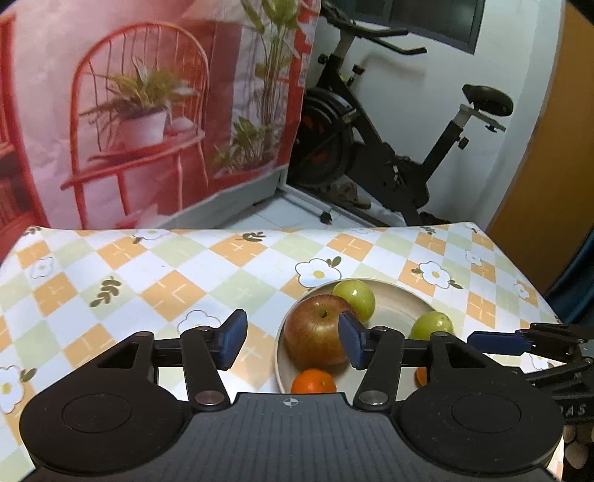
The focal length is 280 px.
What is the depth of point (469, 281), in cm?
37.0
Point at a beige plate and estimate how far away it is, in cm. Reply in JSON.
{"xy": [399, 307], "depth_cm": 29.9}
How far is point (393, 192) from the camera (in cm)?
115.1
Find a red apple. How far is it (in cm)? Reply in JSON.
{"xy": [312, 342], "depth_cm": 20.9}
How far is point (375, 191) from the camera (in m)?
1.22
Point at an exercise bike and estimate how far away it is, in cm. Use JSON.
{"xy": [326, 151], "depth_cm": 122.4}
